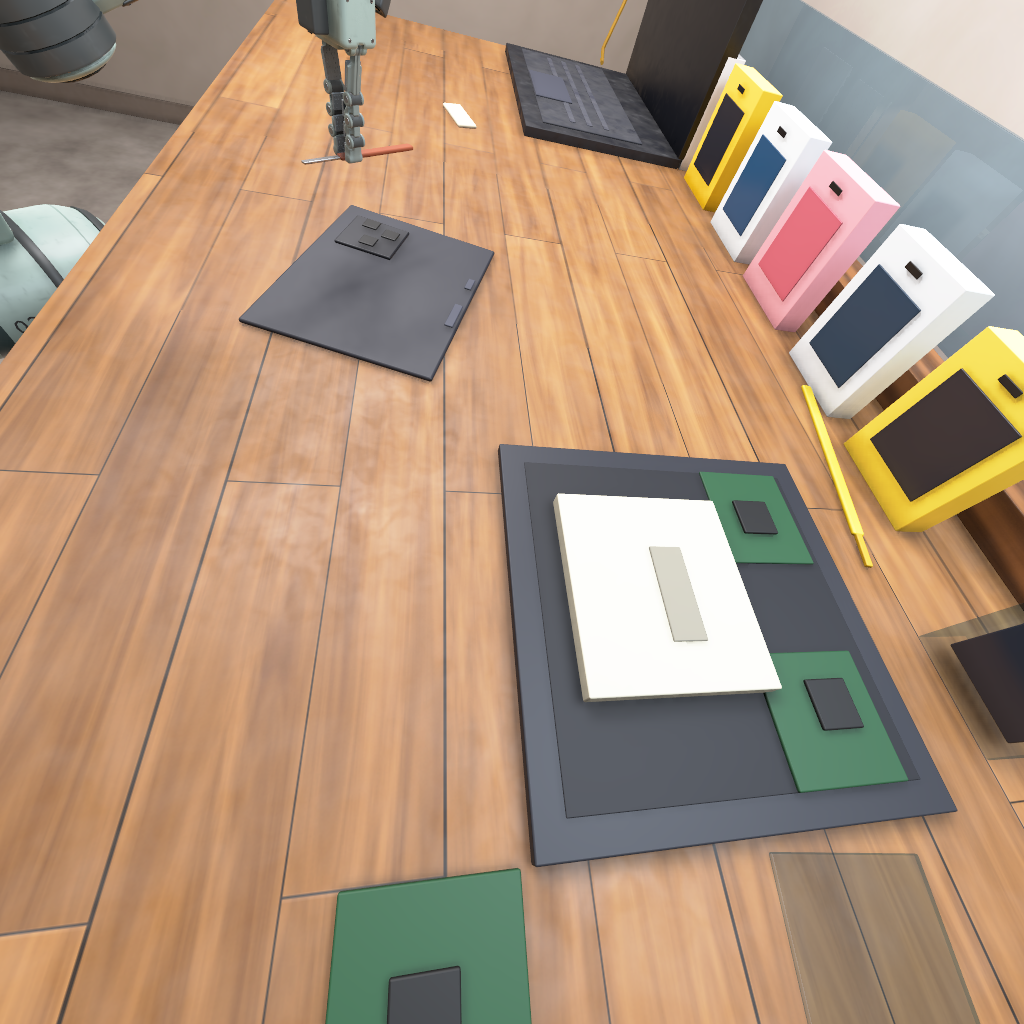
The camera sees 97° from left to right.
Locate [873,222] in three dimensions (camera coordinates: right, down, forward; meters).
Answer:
(0.599, -0.480, 0.749)

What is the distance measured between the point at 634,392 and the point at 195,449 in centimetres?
60.6

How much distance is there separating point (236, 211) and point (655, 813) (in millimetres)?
1045

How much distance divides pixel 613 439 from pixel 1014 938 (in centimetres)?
63.6

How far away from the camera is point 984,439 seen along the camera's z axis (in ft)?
1.86

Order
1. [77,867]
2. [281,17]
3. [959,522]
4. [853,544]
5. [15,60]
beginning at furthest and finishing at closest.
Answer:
[281,17] → [959,522] → [853,544] → [15,60] → [77,867]

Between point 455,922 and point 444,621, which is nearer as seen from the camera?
point 455,922

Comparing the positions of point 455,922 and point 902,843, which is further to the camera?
point 902,843

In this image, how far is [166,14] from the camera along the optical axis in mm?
2020

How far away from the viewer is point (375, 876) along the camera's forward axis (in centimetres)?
35.0

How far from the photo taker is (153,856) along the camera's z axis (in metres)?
0.33

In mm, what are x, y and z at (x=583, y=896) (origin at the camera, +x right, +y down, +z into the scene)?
(58, 314, 369)

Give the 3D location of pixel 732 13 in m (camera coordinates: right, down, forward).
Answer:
(0.517, -1.170, 1.061)

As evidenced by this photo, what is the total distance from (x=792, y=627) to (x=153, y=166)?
123.3 centimetres

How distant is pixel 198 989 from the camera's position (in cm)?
30.2

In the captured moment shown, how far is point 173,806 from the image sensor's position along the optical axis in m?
0.35

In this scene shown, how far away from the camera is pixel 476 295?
0.78m

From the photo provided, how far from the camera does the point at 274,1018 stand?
0.30 m

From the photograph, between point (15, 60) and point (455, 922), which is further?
point (15, 60)

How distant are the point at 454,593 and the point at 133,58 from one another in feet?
10.68

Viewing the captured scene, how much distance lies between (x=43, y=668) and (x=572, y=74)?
2.00 meters

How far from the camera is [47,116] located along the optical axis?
7.020 ft

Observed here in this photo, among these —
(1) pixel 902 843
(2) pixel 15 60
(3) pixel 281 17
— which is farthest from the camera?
(3) pixel 281 17
